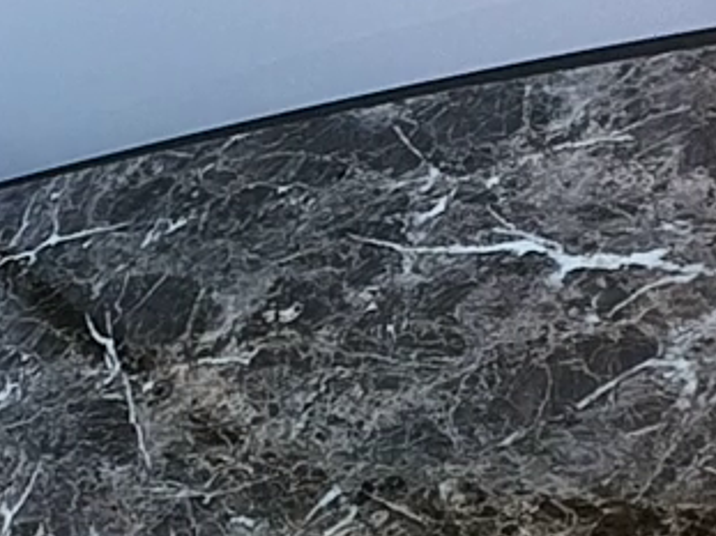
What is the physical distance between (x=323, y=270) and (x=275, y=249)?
4.9 centimetres

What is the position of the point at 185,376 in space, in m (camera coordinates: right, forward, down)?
(-0.109, 0.490, 0.069)

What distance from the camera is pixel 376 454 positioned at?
0.390 m

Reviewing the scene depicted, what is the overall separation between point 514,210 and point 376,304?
0.309 ft

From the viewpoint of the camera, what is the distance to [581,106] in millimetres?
454

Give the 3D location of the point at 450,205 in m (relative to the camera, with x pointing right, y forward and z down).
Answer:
(0.054, 0.463, -0.036)

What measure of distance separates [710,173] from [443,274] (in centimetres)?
15.6

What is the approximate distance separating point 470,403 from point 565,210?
11.8 cm

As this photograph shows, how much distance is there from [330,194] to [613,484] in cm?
27.5

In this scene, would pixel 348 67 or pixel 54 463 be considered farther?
pixel 348 67

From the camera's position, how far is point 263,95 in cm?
62.0

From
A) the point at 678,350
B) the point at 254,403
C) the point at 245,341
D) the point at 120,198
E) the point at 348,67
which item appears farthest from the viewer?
the point at 120,198

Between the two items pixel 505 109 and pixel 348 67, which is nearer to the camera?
pixel 505 109

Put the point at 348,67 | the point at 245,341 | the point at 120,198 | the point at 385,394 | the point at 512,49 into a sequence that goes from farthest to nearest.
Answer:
the point at 120,198 → the point at 348,67 → the point at 512,49 → the point at 245,341 → the point at 385,394

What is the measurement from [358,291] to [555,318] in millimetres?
125

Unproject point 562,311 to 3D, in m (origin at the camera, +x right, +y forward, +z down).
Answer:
(0.102, 0.386, 0.021)

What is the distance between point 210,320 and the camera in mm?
506

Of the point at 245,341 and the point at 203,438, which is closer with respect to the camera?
the point at 203,438

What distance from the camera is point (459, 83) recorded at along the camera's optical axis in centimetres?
52.5

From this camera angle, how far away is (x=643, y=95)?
0.435 metres

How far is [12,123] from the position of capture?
2.456 feet

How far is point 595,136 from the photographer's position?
437 mm

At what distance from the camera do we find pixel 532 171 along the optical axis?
445 mm
